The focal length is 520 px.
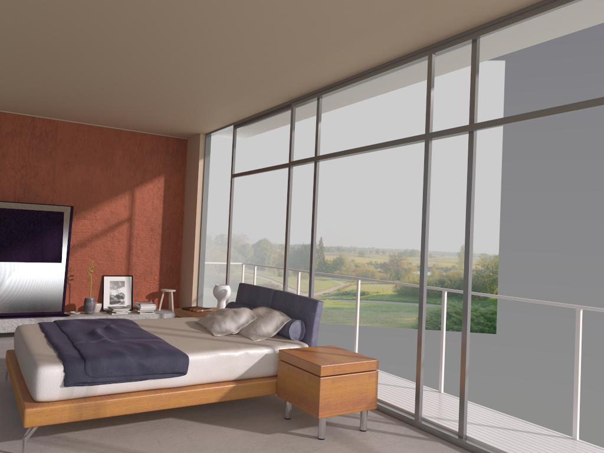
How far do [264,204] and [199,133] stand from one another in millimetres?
17110

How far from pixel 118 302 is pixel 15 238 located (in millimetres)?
1808

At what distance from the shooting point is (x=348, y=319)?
24828 mm

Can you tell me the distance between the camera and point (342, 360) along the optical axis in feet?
13.4

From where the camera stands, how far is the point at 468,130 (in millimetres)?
3981

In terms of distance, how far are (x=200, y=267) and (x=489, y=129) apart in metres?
19.7

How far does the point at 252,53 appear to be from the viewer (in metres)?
4.73

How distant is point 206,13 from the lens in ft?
12.9

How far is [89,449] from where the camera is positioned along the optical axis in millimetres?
3566

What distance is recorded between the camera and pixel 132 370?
3800mm

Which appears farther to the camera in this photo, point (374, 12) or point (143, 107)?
point (143, 107)

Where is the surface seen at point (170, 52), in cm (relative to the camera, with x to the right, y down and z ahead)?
(-121, -160, 481)

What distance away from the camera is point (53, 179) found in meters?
7.81

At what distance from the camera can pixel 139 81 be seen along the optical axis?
18.8ft

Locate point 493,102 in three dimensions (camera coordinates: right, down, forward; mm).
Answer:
(8916, -5756, 24367)

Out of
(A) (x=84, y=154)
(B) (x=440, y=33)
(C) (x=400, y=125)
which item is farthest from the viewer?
(C) (x=400, y=125)

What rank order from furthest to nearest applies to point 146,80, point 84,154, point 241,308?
point 84,154 → point 146,80 → point 241,308

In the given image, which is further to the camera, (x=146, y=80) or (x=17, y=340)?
(x=146, y=80)

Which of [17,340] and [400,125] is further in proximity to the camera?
[400,125]

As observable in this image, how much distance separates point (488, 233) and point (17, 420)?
22.9m

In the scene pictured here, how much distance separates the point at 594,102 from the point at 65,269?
686 centimetres

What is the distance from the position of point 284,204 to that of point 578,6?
22015mm

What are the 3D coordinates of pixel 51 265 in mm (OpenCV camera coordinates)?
(-3544, 554, 7386)
